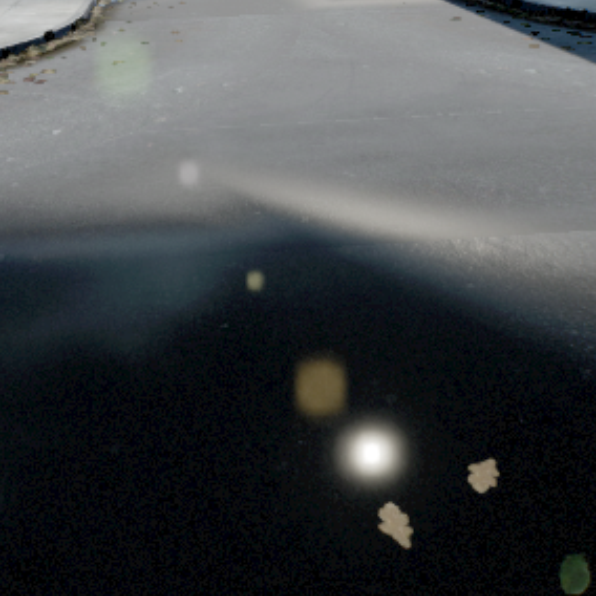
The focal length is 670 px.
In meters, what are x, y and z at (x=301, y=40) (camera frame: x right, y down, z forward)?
(0.03, -3.91, 9.94)

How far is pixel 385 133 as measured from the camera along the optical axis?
252 inches

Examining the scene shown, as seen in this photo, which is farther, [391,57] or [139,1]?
[139,1]

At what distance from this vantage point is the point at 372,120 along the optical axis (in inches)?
265

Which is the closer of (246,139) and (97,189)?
(97,189)

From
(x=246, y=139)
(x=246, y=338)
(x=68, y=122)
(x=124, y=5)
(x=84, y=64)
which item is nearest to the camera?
(x=246, y=338)

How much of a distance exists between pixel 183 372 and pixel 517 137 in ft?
14.2

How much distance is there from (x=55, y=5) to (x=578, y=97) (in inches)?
373

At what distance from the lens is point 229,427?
3.07 metres

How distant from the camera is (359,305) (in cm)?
392

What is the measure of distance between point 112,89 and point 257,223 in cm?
405

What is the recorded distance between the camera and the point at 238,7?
496 inches

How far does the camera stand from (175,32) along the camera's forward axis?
10.5m

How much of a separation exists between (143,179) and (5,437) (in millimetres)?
2940

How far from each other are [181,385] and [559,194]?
343 centimetres

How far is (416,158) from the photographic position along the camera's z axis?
19.2 feet

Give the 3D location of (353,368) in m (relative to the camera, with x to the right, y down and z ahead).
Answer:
(0.26, 0.34, 3.44)

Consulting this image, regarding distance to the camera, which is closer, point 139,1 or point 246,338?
point 246,338

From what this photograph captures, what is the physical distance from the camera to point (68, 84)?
787 cm

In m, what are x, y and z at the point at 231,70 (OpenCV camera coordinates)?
(-0.87, -2.97, 8.45)

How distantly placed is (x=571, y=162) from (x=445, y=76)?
2.85m

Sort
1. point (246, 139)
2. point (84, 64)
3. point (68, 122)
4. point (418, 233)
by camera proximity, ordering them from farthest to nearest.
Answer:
1. point (84, 64)
2. point (68, 122)
3. point (246, 139)
4. point (418, 233)

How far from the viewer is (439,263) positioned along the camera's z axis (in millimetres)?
4341
